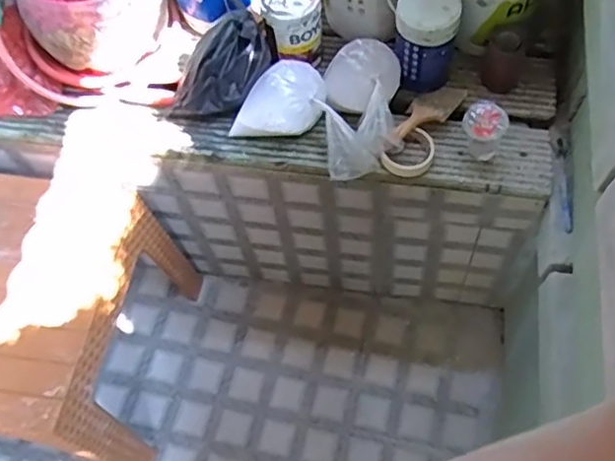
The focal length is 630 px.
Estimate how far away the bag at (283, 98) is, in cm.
108.2
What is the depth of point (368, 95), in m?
1.024
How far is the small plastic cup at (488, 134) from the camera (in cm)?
107.0
